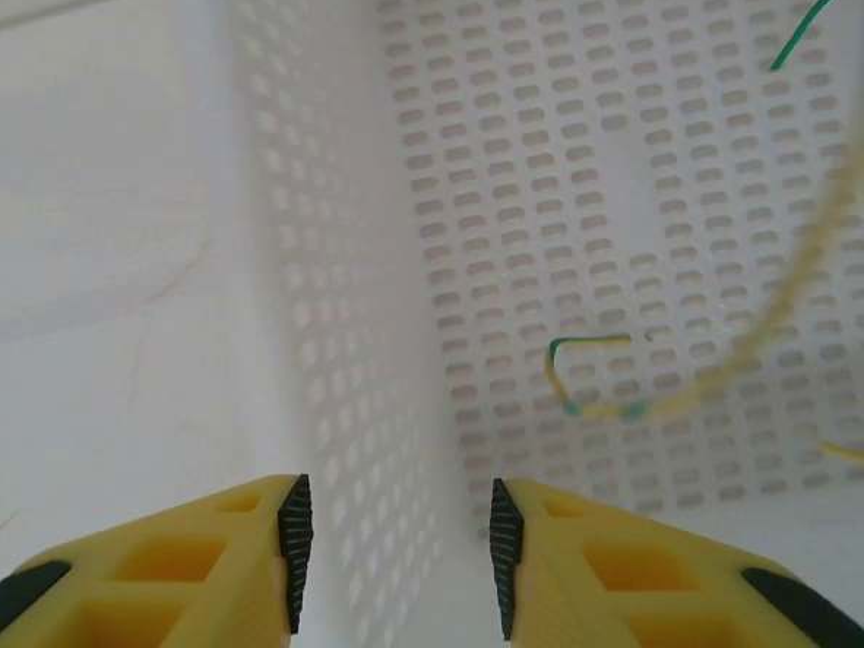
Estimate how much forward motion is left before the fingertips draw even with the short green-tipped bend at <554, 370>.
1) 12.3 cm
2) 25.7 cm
1)
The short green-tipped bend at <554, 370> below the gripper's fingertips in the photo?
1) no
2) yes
1)
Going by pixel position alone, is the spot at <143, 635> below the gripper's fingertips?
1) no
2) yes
2)
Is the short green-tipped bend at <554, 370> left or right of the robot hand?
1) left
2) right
2)
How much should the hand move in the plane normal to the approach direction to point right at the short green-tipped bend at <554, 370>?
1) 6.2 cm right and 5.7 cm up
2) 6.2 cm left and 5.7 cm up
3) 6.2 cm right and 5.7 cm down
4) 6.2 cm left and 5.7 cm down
3)
